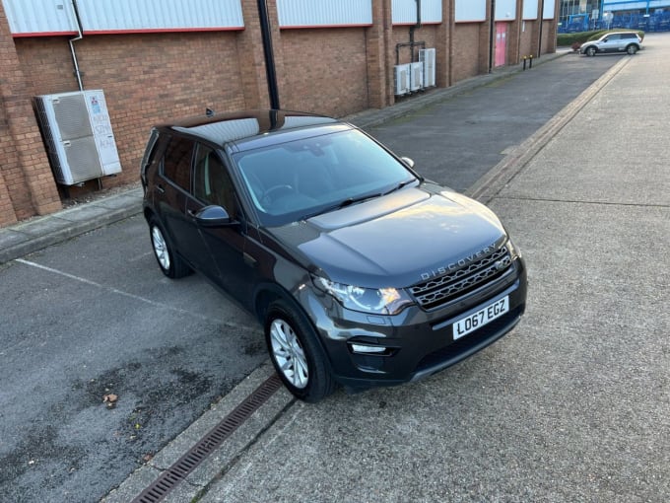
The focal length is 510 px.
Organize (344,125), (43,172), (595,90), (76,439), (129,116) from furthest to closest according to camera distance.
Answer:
1. (595,90)
2. (129,116)
3. (43,172)
4. (344,125)
5. (76,439)

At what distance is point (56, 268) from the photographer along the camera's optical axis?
6.49 metres

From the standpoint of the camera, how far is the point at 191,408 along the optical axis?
3664 mm

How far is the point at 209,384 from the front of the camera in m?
3.92

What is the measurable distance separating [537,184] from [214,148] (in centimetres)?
557

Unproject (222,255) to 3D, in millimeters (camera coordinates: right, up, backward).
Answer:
(-947, -37, -4254)

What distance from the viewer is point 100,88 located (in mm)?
9258

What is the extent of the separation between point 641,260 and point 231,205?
4.13m

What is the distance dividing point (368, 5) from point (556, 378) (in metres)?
15.3

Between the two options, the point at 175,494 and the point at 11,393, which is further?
the point at 11,393

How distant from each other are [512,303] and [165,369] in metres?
2.77

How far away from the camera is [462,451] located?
3.03 metres

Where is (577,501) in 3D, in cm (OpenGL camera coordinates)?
(126, -129, -263)

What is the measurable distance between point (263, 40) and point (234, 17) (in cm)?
93

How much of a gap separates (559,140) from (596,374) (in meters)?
8.55

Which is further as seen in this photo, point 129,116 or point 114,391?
point 129,116

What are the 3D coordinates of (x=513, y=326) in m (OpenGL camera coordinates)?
(1.25, -0.53, -3.55)

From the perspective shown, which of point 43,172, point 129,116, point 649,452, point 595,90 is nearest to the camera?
point 649,452

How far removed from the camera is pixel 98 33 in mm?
8891

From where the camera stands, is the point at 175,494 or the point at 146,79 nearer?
the point at 175,494

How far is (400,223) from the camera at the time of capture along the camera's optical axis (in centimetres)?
359

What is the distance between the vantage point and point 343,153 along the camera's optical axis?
14.8 ft

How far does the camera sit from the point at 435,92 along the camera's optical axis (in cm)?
2066
